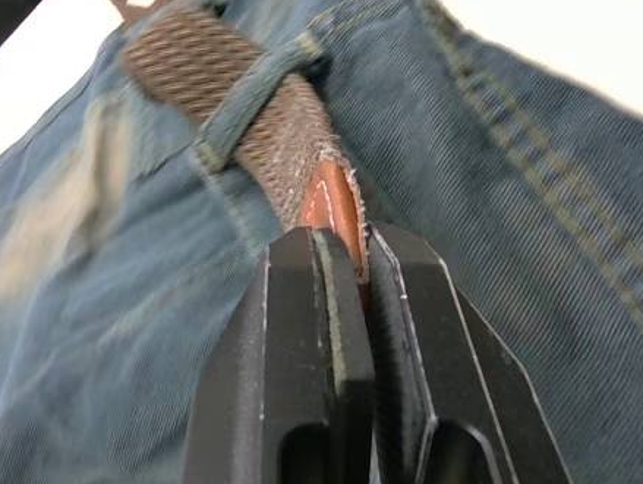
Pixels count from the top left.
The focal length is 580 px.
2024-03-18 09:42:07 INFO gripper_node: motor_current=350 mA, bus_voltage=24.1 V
Identify whichever of the belt at (265, 113) and the point at (383, 461) lies farther from the camera. The belt at (265, 113).
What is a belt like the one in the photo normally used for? Holding up trousers or shorts
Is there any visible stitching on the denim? Yes, there are lines of stitching on the denim.
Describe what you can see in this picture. A close-up shows a blue denim garment with a brown woven belt threaded through one of its loops. The black jaws of a gripper are at the belt's leather-like tip. Parts of a white background show at the upper corners.
Between the point at (363, 147) and the belt at (265, 113), how far is it? 2.7 centimetres.
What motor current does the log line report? The log line reports a motor current of 350 mA.
